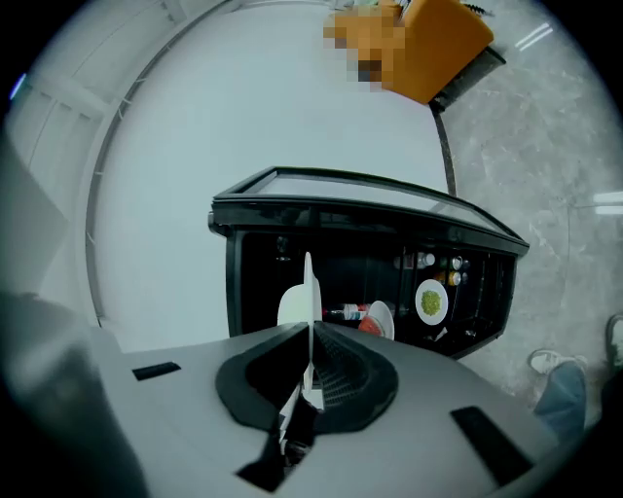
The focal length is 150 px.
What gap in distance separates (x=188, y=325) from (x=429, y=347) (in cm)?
104.3

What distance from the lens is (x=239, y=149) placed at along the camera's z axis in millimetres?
556

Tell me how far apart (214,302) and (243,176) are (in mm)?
578

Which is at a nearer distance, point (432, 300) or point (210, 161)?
point (432, 300)

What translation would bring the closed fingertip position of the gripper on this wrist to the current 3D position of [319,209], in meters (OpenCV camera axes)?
(0.018, -0.111, 0.101)

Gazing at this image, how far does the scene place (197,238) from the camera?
0.570 m

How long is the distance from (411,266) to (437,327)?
0.232 m

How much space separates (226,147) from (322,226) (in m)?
0.696

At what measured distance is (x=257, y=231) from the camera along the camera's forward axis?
0.256 m

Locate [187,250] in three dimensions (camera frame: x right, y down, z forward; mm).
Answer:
(-587, 5, 571)

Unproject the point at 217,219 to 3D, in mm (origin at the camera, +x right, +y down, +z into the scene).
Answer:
(-150, -48, 207)

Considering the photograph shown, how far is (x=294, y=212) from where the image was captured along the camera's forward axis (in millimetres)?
209

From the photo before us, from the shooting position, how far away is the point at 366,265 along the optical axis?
0.554m

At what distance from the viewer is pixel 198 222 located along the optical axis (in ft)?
1.858

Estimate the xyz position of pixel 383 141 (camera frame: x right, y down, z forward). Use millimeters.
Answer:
(345, -526, 581)

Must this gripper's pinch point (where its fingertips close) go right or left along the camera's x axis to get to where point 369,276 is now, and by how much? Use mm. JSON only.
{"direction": "right", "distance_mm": 233}

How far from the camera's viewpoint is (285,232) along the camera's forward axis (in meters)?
0.261

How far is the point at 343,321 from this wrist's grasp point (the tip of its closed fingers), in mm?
491

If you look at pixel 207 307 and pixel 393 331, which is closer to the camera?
pixel 393 331

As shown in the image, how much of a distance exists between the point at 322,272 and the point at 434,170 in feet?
2.630

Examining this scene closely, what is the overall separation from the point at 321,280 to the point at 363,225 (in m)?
0.366

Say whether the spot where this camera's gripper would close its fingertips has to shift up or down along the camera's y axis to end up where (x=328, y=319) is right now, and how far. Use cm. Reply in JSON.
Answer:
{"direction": "down", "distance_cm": 21.2}

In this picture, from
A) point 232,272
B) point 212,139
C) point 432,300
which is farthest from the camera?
point 212,139

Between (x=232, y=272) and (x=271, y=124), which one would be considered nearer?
(x=232, y=272)

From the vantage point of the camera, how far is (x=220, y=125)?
0.544 meters

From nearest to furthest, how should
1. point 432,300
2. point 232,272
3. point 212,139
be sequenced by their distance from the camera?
point 232,272 < point 432,300 < point 212,139

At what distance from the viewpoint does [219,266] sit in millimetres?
578
